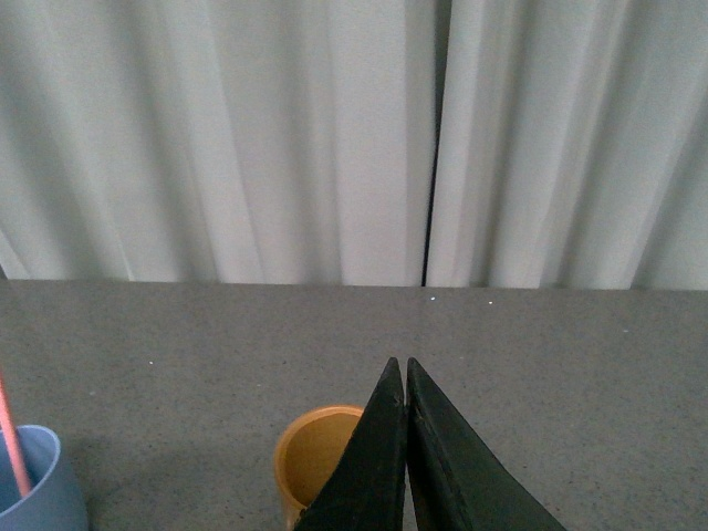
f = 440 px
**Locate any cup with one point.**
(42,487)

**how far is it the spot at pixel (412,59) to the spot at pixel (409,148)**
About 10.4 centimetres.

